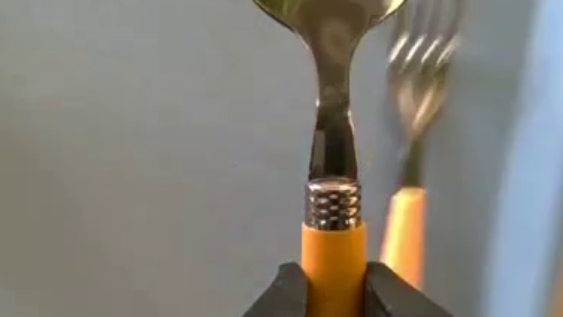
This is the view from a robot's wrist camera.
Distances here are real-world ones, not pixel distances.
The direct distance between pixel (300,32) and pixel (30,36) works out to 16 centimetres.
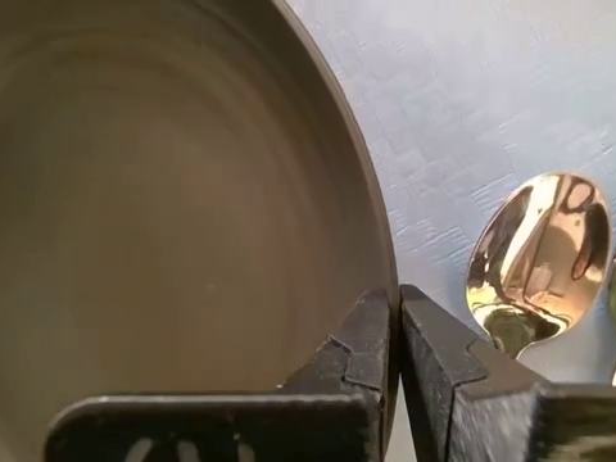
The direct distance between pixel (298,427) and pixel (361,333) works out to 4 centimetres.
